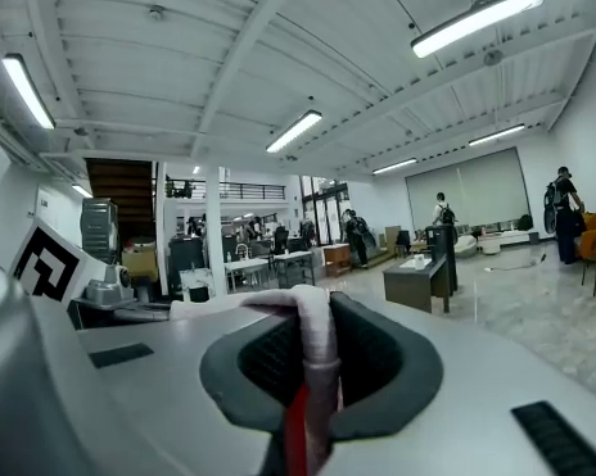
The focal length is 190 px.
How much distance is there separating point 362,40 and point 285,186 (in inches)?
156.19

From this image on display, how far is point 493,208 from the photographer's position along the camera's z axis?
133.47 inches

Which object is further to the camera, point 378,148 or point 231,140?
point 378,148

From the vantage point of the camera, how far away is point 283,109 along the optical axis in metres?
2.37

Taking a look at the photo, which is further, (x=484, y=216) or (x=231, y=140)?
(x=484, y=216)

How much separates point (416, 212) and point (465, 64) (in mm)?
4285

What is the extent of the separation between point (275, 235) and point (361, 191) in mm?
2739

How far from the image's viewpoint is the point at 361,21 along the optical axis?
947 millimetres

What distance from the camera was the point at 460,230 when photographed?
4.18m

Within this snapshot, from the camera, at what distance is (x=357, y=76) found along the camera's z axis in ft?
5.46

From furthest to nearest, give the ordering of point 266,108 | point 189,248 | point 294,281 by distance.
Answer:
point 294,281 → point 189,248 → point 266,108

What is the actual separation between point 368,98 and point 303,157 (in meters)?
1.84

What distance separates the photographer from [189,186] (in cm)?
480.7

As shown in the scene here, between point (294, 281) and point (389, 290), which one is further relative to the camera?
point (294, 281)

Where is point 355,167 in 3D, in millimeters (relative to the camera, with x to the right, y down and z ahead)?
(1429, -1763, 4536)

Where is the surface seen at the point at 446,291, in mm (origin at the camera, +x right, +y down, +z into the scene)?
(1799, 755, 2043)

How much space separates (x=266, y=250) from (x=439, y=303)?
3.77 meters

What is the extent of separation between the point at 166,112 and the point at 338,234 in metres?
4.34

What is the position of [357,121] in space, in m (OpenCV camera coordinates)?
(0.874, -1.741, 2.485)

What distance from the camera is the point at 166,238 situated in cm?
391.2

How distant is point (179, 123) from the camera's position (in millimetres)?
2468

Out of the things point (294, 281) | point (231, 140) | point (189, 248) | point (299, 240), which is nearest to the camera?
point (231, 140)

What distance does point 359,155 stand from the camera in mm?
4220
